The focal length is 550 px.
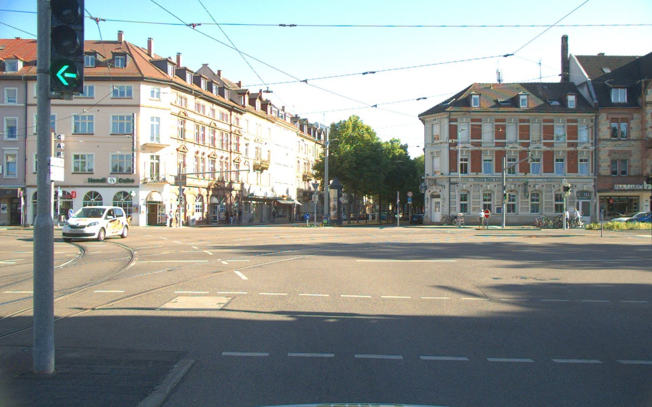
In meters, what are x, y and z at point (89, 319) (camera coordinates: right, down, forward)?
(-3.07, 1.45, 6.97)

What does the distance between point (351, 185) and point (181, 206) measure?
80.5ft

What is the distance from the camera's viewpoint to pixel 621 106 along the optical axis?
187 feet

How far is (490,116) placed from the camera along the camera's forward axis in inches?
2234

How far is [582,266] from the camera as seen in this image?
14.5 meters

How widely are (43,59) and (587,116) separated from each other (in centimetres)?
6025

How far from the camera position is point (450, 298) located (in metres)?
9.30

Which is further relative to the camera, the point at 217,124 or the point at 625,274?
the point at 217,124

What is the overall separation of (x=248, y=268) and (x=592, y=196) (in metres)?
52.8

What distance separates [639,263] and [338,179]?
49.6 m

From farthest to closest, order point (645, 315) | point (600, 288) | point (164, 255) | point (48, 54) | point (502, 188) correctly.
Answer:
point (502, 188) > point (164, 255) > point (600, 288) > point (645, 315) > point (48, 54)

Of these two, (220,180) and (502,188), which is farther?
(220,180)

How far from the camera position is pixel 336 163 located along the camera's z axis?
67080 mm

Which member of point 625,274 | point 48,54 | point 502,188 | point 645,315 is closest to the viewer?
point 48,54

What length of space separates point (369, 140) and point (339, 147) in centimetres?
464

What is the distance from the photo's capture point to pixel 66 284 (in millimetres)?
10151

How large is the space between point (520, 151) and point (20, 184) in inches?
2018

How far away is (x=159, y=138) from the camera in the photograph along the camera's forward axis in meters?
57.2

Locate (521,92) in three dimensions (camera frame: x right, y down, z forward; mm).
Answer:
(19787, -10693, 57193)

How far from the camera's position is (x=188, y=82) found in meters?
64.3

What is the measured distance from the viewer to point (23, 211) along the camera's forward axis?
172 feet

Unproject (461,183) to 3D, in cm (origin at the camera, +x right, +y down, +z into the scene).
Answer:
(1344, -168, 5655)

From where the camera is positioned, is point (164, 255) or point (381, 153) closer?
point (164, 255)
